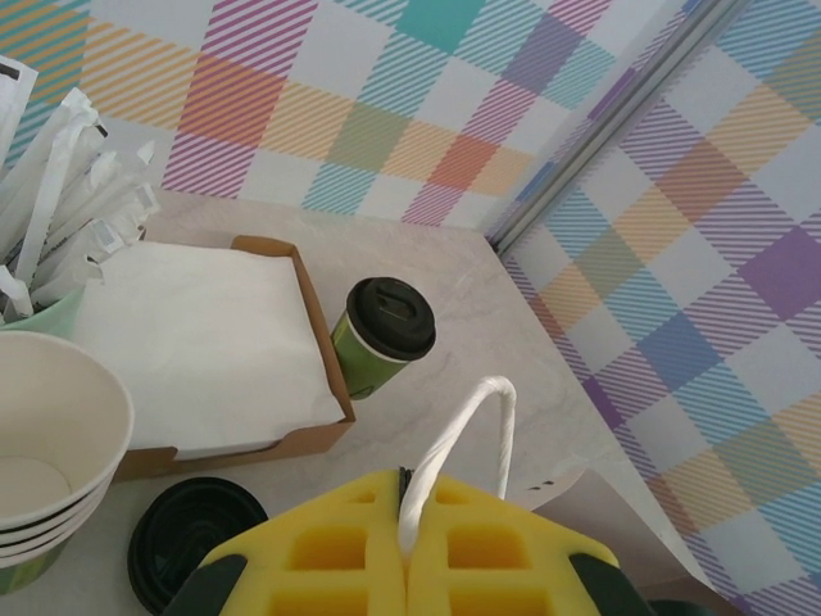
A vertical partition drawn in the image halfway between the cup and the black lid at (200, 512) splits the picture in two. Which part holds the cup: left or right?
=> right
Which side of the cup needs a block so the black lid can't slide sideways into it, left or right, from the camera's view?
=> left
